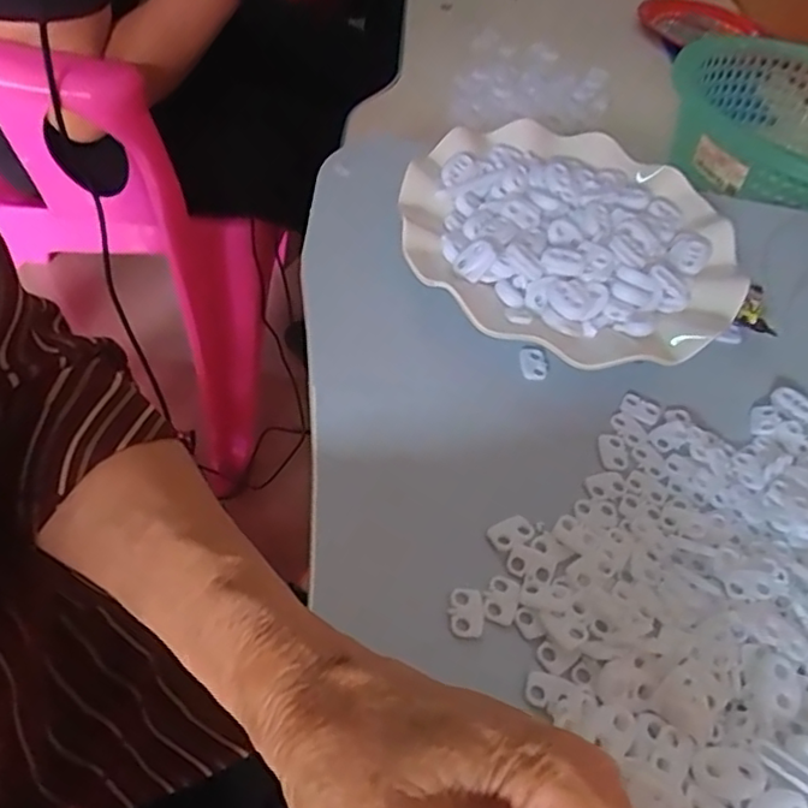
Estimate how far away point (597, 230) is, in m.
0.36
